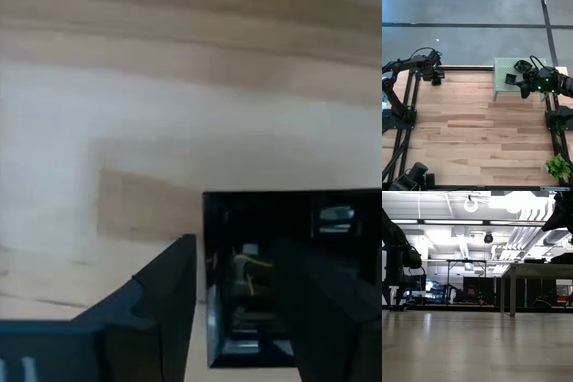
Measured sideways from the fingers, the position of the square black plate at <281, 216> is 1.4 cm to the right.
The forward offset of the square black plate at <281, 216> from the gripper's fingertips along the gripper's pointing direction is 0.9 cm.
